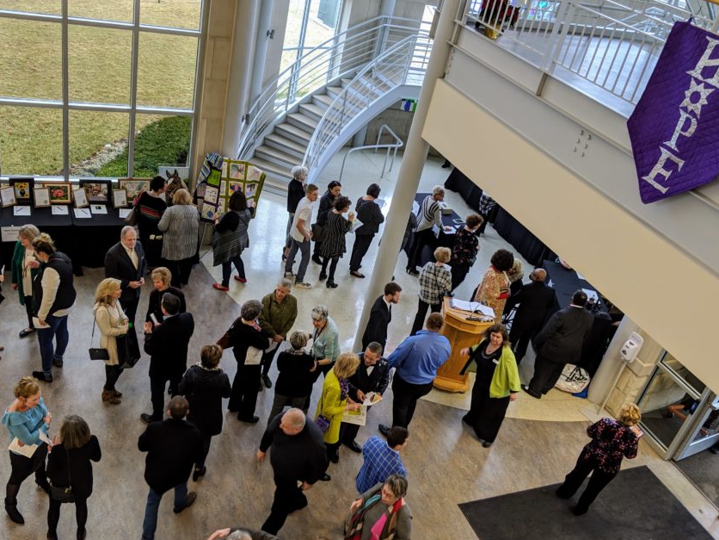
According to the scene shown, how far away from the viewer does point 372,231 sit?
9.84 meters

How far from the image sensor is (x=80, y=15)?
848cm

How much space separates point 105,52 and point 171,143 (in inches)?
60.5

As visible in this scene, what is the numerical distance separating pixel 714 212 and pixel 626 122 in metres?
0.85

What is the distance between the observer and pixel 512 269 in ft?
29.0

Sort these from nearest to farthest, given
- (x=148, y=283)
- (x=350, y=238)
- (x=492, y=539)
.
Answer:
(x=492, y=539) < (x=148, y=283) < (x=350, y=238)

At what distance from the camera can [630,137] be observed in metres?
4.34

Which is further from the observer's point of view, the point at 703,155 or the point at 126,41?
the point at 126,41

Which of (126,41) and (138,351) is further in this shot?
(126,41)

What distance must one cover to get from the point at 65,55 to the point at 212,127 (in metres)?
2.10

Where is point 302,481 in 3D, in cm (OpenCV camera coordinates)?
(-45, 167, 532)

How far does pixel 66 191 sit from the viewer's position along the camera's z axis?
9074 millimetres

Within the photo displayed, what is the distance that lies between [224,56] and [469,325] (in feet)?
16.1

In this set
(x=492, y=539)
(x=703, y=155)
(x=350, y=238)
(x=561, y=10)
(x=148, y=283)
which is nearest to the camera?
(x=703, y=155)

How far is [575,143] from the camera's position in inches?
197

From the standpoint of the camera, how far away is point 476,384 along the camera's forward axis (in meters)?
7.46

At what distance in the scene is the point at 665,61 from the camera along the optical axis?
4.15m

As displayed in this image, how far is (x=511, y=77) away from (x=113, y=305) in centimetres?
405

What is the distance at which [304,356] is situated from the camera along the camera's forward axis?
20.2 feet

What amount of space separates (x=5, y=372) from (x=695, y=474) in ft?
25.2

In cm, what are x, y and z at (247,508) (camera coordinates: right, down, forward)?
(-101, 215, 607)

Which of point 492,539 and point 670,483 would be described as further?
point 670,483

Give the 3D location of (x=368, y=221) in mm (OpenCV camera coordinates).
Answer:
(124, -679, 9702)
